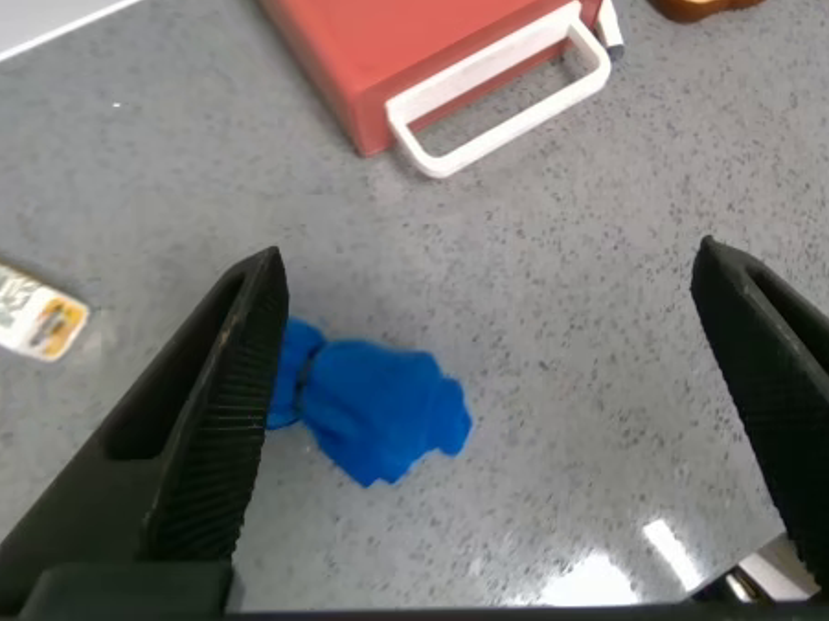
Report the longest visible dimension of the white handle @ column 561, row 24.
15.0 cm
How far does the camera sit from the red box @ column 383, row 21?
36.7 cm
How wide does the white handle @ column 561, row 24 measure?
5.8 cm
If I'm looking through this camera, how far away is the white handle @ column 561, row 24?
39.8 cm
Estimate the distance that separates the white handle @ column 561, row 24 and the red box @ column 383, row 21.
12.1 cm
